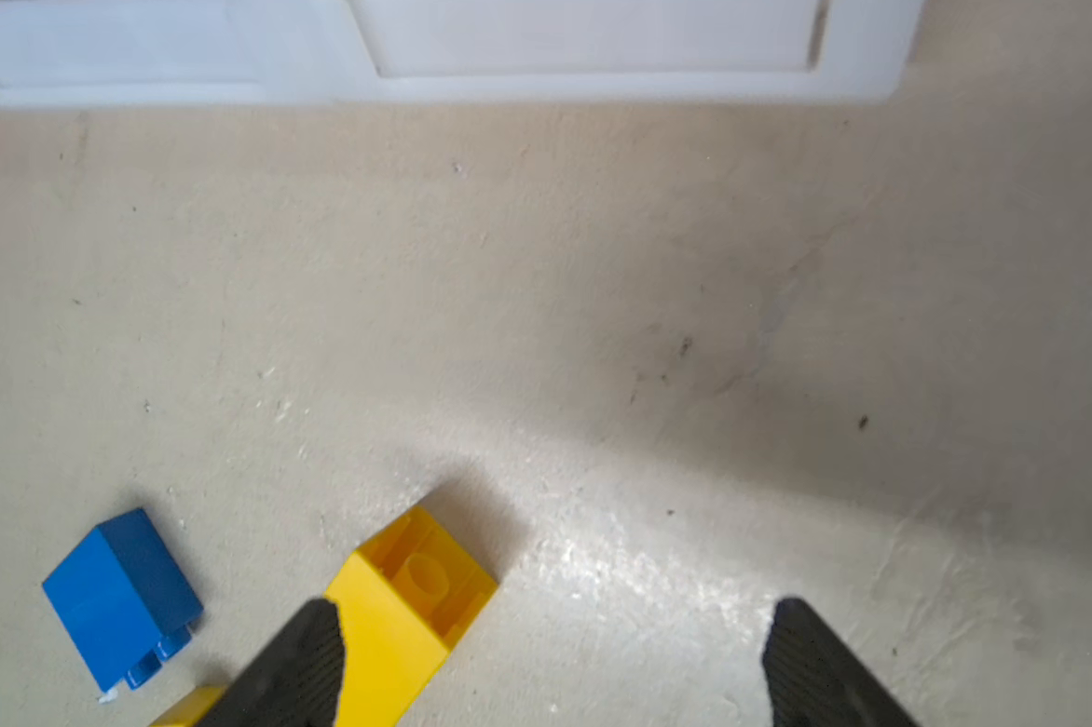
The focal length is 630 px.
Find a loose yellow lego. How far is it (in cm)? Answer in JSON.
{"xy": [407, 625], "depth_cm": 14.5}
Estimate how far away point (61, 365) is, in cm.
21.4
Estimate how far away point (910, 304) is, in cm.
14.4
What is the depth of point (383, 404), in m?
0.181
